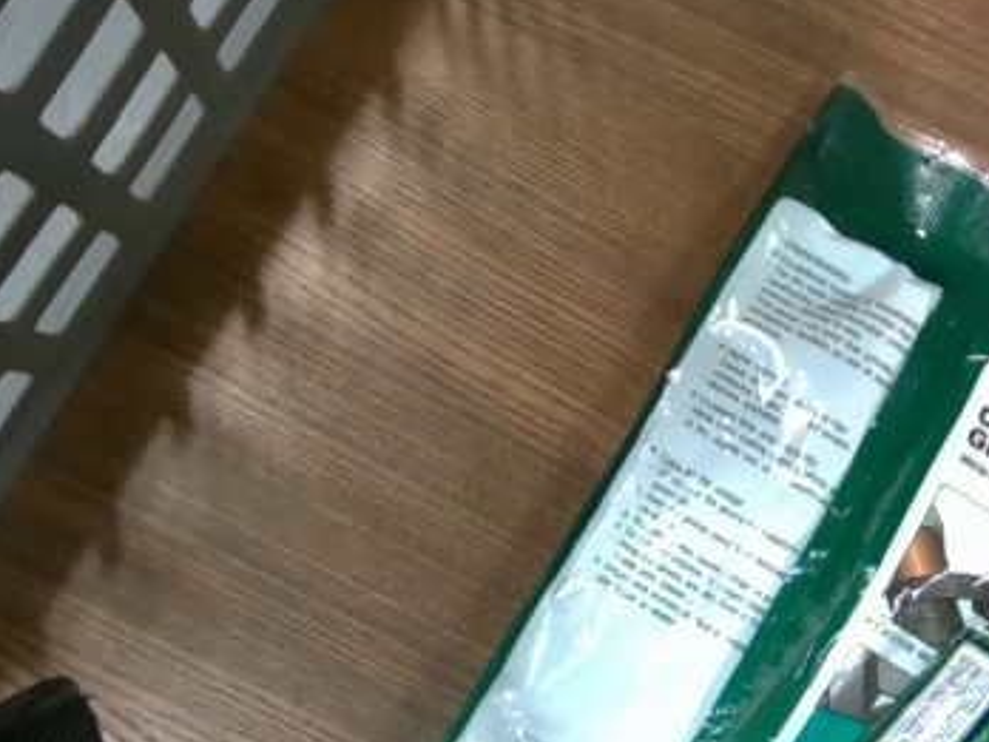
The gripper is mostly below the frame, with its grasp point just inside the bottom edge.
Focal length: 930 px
fingertip distance (the green glove pack at (865, 572)) (cm):
16
